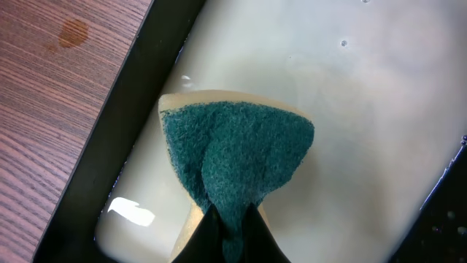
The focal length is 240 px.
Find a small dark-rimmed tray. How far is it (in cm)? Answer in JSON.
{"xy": [146, 95], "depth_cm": 12.9}
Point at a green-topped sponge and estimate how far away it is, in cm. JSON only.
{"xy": [233, 157], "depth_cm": 9.0}
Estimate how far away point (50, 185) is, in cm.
15.3
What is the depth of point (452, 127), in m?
0.136
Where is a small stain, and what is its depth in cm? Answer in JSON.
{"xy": [73, 31], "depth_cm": 14.3}
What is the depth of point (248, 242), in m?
0.064
